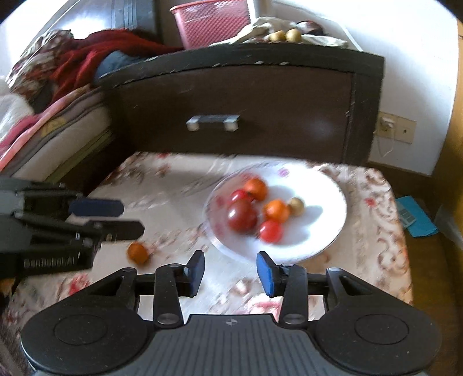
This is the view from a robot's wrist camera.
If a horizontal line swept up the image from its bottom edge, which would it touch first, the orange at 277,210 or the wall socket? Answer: the orange
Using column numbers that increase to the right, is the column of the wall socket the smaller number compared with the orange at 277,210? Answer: no
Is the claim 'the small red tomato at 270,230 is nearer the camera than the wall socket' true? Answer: yes
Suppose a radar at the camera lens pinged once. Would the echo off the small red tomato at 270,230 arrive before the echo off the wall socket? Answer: yes
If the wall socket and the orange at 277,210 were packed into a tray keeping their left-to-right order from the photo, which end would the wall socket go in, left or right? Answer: right
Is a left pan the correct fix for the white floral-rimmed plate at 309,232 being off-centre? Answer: no
